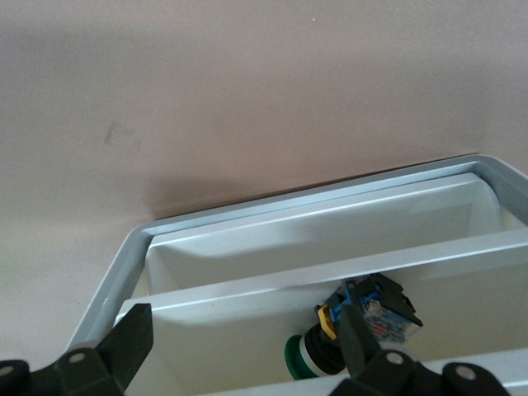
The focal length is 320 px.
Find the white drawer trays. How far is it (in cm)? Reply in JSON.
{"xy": [248, 247], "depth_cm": 25.4}
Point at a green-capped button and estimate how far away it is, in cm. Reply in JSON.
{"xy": [309, 354], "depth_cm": 18.8}
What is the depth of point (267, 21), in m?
0.190
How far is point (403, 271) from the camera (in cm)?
17.5
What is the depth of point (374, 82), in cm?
20.9
